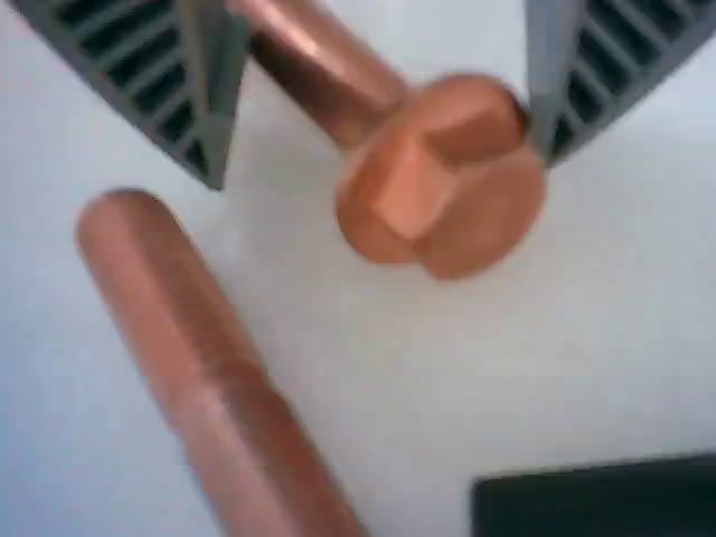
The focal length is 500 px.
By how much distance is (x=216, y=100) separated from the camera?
16.2cm

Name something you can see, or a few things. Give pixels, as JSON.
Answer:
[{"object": "shiny copper bolt", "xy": [437, 190]}]

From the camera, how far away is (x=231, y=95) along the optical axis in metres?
0.163
